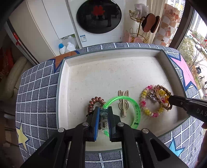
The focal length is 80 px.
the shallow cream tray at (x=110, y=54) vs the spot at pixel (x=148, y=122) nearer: spot at pixel (x=148, y=122)
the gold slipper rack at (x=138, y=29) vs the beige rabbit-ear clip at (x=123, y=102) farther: gold slipper rack
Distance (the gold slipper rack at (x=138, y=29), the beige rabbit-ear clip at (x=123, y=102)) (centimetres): 105.6
